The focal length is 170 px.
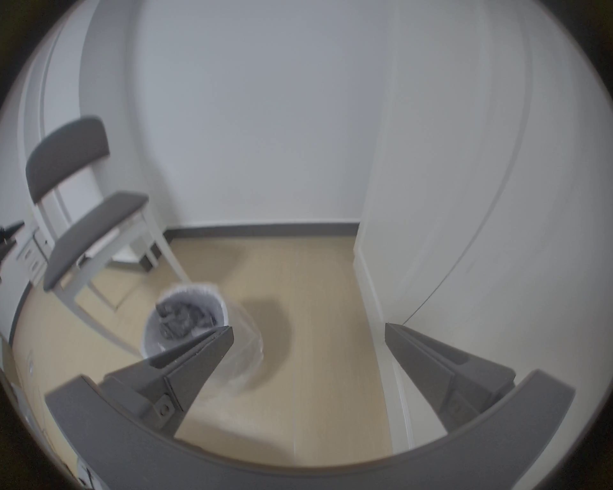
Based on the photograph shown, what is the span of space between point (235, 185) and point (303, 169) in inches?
12.57

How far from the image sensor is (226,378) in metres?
0.290

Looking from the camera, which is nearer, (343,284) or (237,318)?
(237,318)

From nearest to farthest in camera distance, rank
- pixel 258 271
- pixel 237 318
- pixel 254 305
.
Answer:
pixel 237 318 < pixel 254 305 < pixel 258 271

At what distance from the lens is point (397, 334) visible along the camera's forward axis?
7.7 cm

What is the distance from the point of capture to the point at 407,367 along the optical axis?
0.207 ft

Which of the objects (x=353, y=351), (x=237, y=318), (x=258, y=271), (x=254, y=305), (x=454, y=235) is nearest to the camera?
(x=454, y=235)

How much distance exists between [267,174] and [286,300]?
1.744ft

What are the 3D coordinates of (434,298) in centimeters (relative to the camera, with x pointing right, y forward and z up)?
(20.5, 22.0, -8.5)

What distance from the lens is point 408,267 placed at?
0.984 feet

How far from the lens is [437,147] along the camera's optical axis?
19.3cm

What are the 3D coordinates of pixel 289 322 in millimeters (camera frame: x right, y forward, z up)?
(-62, 545, -267)

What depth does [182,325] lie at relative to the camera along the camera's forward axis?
0.297 meters

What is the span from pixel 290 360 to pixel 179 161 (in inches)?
36.48

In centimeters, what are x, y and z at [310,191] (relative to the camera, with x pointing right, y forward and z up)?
(1.8, 73.7, 24.7)

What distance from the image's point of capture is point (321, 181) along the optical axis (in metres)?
0.704

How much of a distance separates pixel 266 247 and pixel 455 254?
773 millimetres

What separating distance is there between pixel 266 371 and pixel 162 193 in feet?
3.154

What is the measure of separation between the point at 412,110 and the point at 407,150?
0.273ft

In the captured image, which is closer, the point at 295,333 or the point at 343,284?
the point at 295,333

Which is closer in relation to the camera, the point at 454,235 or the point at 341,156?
the point at 454,235

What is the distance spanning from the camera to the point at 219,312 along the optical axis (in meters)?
0.357

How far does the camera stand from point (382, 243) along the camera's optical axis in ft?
1.355
